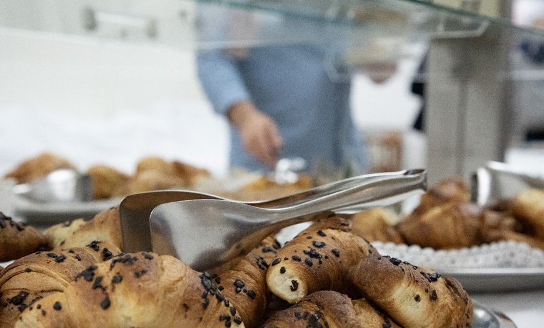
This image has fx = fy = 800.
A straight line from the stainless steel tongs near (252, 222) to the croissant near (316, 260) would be 5.1 centimetres long.
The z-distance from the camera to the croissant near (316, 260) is 53.4 centimetres.
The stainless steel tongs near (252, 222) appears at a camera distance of 54.6 centimetres.
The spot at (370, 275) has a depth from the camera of 52.0 centimetres.
